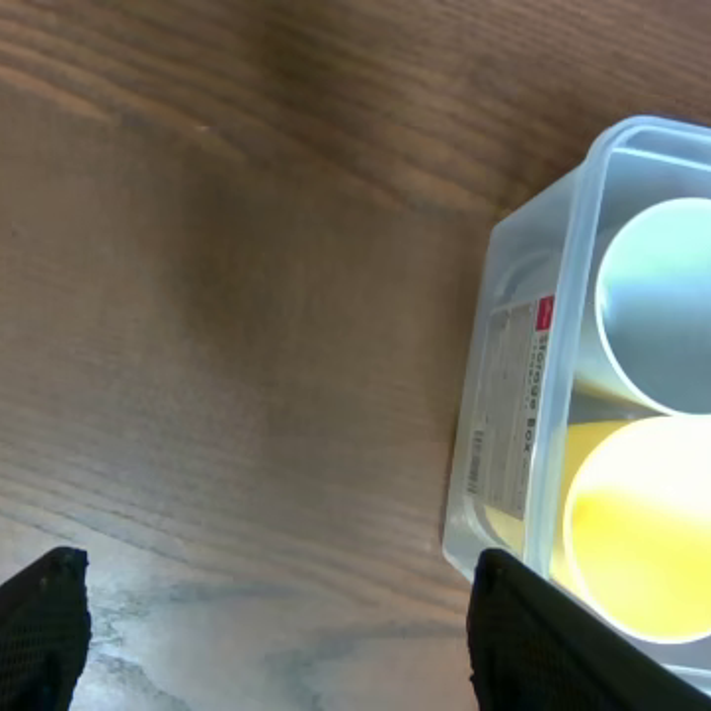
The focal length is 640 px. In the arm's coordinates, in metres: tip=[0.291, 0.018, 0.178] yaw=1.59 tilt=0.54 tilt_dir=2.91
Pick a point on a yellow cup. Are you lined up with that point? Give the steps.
Yellow cup: at (666, 516)
Where the gripper would land: (201, 463)
Error right in the image ≈ 0.162 m
Error up in the image ≈ -0.013 m
Image right, in the arm's axes = (cos(yaw), sin(yaw)) = (cos(1.59), sin(1.59)) = (-0.019, 1.000)
Image up, in the arm's axes = (-sin(yaw), cos(yaw)) = (-1.000, -0.019)
Move = error right × image right + error up × image up = 0.162 × (-0.019, 1.000) + (-0.013) × (-1.000, -0.019) = (0.010, 0.162) m
New position = tip + move = (0.291, 0.018) + (0.010, 0.162) = (0.301, 0.180) m
Length of the move = √(0.010² + 0.162²) = 0.162 m
Lined up (within 0.02 m)? 0.162 ≥ 0.02, so no
